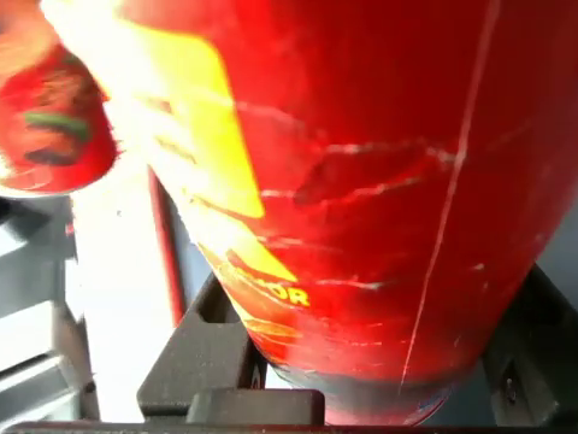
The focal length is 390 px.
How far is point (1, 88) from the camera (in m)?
0.164
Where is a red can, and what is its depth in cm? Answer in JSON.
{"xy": [42, 154], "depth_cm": 18.5}
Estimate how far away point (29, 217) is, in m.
0.397
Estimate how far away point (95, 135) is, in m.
0.198
